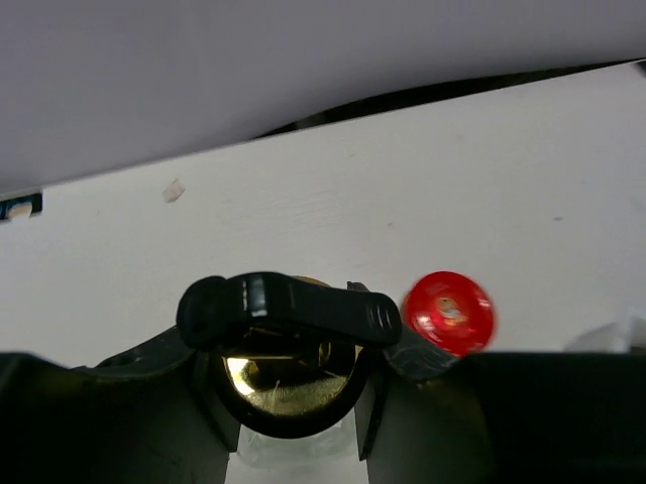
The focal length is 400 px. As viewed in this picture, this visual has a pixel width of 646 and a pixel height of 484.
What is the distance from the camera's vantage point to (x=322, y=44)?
0.462 meters

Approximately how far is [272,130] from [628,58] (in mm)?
582

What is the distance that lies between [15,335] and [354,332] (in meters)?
0.457

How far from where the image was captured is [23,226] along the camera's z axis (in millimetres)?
455

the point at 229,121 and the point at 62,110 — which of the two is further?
the point at 229,121

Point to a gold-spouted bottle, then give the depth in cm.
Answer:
(288, 378), 9.8 cm

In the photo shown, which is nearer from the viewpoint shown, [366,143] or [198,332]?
[198,332]

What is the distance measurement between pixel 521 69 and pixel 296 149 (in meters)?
0.380

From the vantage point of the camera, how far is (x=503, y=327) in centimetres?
41.8

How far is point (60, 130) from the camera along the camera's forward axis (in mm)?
433

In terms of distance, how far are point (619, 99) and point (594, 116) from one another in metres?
0.060

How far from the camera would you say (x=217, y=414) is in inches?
3.76

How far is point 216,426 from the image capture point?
3.72 inches

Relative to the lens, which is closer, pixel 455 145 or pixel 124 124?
pixel 124 124

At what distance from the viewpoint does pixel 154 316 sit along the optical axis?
0.413 meters

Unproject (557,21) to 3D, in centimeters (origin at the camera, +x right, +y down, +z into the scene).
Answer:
(32.8, -30.4, 53.0)

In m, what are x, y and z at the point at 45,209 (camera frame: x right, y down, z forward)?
(-0.321, -0.044, 0.466)

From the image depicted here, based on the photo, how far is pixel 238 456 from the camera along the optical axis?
0.357 metres
